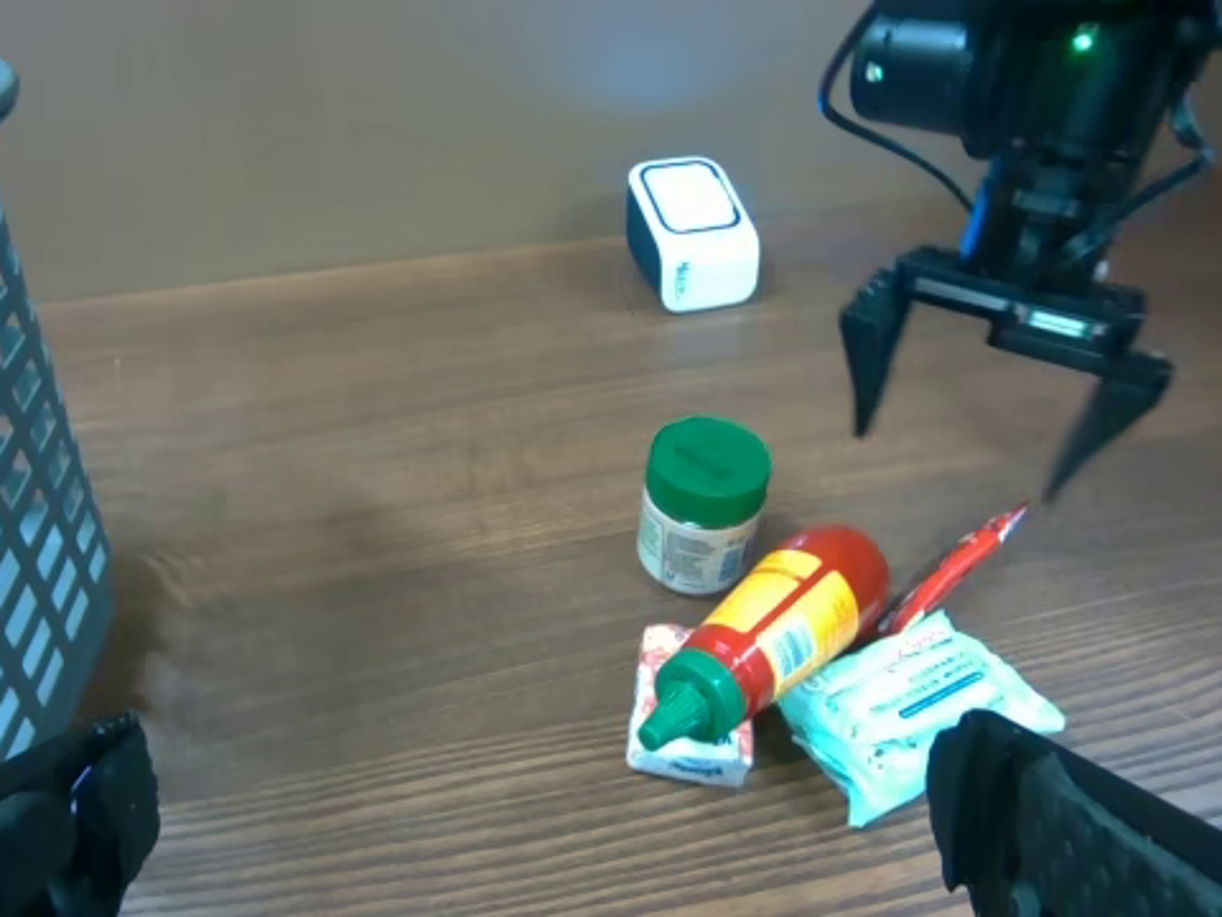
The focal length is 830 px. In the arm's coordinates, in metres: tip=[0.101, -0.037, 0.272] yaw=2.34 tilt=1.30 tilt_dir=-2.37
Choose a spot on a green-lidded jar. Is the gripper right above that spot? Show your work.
Green-lidded jar: at (709, 475)
Going straight down, the gripper lands: below the picture
Error right in the picture ≈ 0.081 m
Error up in the picture ≈ 0.274 m
Picture right, in the arm's axes = (cos(yaw), sin(yaw)) = (cos(2.34), sin(2.34)) = (-0.696, 0.718)
Picture up, in the arm's axes = (-sin(yaw), cos(yaw)) = (-0.718, -0.696)
Move = error right · picture right + error up · picture up = 0.081 · (-0.696, 0.718) + 0.274 · (-0.718, -0.696) = (-0.253, -0.133) m
New position = tip + move = (0.101, -0.037) + (-0.253, -0.133) = (-0.152, -0.170) m
Distance to move = √((-0.253)² + (-0.133)²) = 0.286 m
Lined up (within 0.02 m)? 0.286 ≥ 0.02, so no
